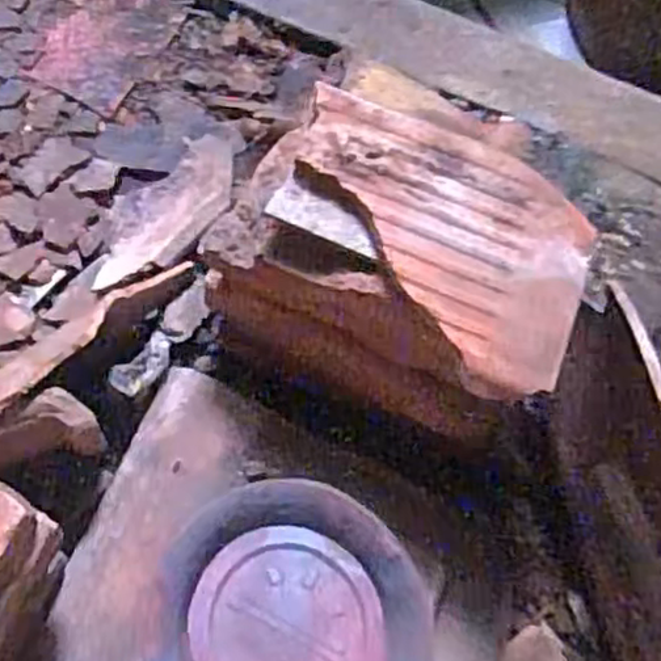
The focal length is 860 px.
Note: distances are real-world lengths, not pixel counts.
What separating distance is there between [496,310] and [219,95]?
1.246ft

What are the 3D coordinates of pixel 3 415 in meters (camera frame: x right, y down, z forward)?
(-0.196, 0.050, 0.500)

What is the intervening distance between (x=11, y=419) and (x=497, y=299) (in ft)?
0.943

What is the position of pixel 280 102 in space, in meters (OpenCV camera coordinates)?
(-0.045, -0.199, 0.736)

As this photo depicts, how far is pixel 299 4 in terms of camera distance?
2.527ft

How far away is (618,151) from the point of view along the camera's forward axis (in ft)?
2.468

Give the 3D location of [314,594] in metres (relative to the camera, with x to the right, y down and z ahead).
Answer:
(-0.010, 0.123, 0.427)

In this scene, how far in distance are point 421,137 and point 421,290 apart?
0.297ft

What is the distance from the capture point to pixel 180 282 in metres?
0.638

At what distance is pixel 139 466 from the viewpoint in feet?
1.895

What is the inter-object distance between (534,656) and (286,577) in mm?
237

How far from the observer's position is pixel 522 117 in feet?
2.483

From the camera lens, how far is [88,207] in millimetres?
672

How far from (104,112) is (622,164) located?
0.441m

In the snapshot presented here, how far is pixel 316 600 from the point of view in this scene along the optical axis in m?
0.426

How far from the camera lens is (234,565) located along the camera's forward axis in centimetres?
42.6

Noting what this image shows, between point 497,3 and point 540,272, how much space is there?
0.673m

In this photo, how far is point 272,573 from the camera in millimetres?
427
